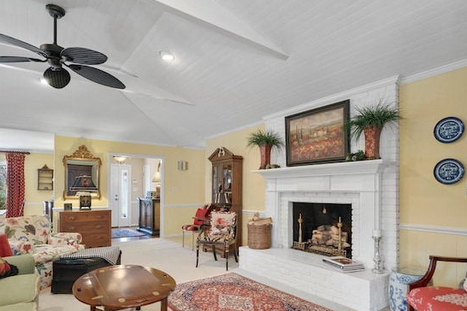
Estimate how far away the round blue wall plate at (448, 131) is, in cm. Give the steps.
Endpoints: (433, 130), (464, 130)
Real size ~ 32.0 cm
Size in pixels = 464 - 433 = 31 px
Focal length ~ 280 px
Depth = focal length * real size / size in pixels = 280 * 32.0 / 31 = 289.0 cm
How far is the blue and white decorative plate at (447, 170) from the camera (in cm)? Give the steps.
Endpoints: (433, 171), (465, 171)
Real size ~ 32.4 cm
Size in pixels = 465 - 433 = 32 px
Depth = focal length * real size / size in pixels = 280 * 32.4 / 32 = 283.5 cm
